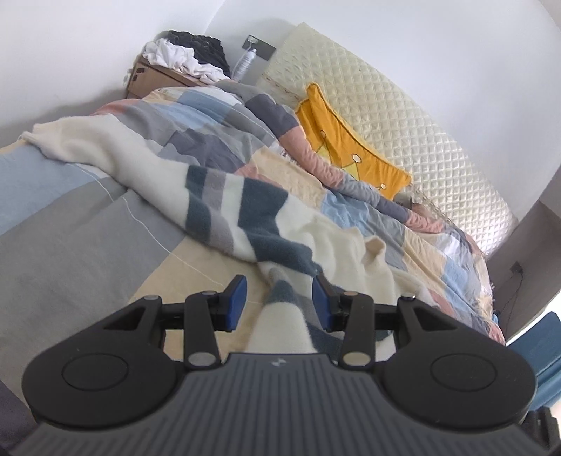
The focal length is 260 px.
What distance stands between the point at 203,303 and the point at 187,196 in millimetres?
289

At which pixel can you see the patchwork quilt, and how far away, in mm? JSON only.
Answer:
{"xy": [217, 115], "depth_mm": 738}

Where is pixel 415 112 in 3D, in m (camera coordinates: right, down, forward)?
(0.678, -0.539, 1.124)

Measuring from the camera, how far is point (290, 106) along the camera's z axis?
1202 mm

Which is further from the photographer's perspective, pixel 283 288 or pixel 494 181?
pixel 494 181

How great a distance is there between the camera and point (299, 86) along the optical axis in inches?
45.99

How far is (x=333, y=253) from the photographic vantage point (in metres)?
0.51

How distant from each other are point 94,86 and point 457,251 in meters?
1.73

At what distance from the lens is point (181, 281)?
0.30 meters

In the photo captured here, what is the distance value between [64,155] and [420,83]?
4.956 feet

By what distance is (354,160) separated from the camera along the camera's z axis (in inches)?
43.16

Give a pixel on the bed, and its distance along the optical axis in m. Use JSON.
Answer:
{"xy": [70, 217], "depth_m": 0.231}

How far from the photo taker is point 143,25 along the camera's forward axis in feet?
2.51

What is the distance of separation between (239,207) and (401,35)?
1.34 m

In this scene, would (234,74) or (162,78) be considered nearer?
(162,78)

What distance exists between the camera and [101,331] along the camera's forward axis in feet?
0.20

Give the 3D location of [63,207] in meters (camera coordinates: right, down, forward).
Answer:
(-0.262, -0.014, 0.235)

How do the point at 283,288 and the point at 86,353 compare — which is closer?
the point at 86,353

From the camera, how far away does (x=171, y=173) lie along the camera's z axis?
377mm
